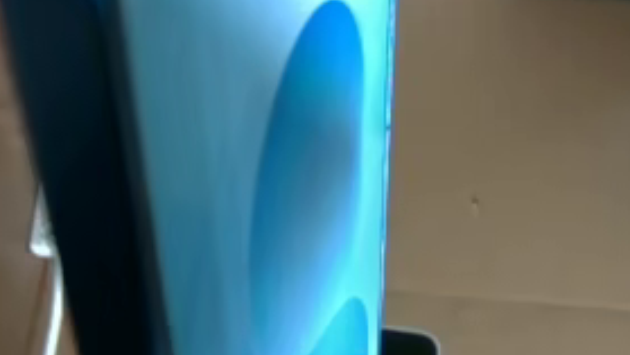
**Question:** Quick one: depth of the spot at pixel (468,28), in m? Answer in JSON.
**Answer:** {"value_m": 0.960}

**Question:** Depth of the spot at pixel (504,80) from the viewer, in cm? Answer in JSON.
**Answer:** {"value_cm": 94.5}

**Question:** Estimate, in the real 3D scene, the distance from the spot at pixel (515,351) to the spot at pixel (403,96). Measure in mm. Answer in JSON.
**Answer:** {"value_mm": 354}

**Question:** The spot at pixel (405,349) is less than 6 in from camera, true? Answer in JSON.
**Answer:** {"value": false}

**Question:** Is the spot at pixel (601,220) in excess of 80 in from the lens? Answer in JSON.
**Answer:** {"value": false}

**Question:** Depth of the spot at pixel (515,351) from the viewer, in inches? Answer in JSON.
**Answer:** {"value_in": 35.2}

